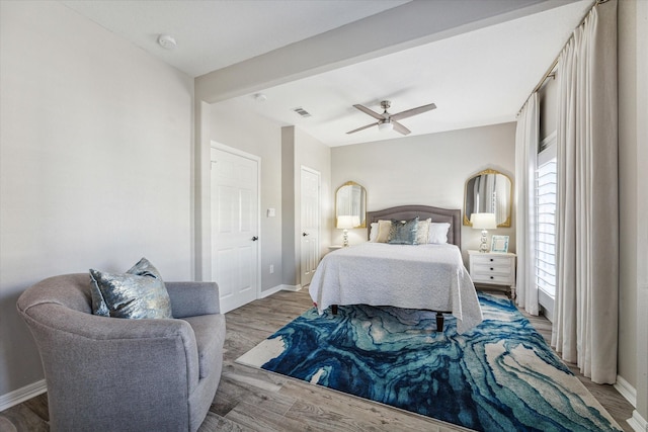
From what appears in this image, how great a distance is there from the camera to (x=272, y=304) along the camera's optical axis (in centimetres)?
369

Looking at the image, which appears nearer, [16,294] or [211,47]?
[16,294]

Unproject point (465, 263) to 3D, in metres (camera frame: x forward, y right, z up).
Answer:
(4.59, 2.47, -0.83)

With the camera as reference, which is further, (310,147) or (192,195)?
(310,147)

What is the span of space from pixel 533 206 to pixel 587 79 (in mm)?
1730

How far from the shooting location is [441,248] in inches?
148

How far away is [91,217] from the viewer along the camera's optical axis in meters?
2.08

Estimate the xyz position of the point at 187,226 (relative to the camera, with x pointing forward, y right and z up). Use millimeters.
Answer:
(2857, -1485, -110)

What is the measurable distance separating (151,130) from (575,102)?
3.72 m

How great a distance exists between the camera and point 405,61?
8.55ft

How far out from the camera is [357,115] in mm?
3959

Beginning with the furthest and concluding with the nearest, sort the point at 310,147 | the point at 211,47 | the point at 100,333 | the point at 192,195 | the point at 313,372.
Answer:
the point at 310,147
the point at 192,195
the point at 211,47
the point at 313,372
the point at 100,333

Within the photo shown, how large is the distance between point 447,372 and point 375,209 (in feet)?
11.8

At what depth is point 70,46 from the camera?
6.51 ft

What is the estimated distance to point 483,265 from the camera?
4.05 meters

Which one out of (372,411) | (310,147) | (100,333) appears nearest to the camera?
(100,333)

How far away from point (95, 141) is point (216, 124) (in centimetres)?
134

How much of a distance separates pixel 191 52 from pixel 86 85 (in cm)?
91

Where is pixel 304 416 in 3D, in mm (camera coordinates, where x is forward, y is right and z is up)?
(1604, -121, -1228)

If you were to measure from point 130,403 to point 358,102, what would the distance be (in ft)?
11.8

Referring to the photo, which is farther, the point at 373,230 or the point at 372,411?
the point at 373,230

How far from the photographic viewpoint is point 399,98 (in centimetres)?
339

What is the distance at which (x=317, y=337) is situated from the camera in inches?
103
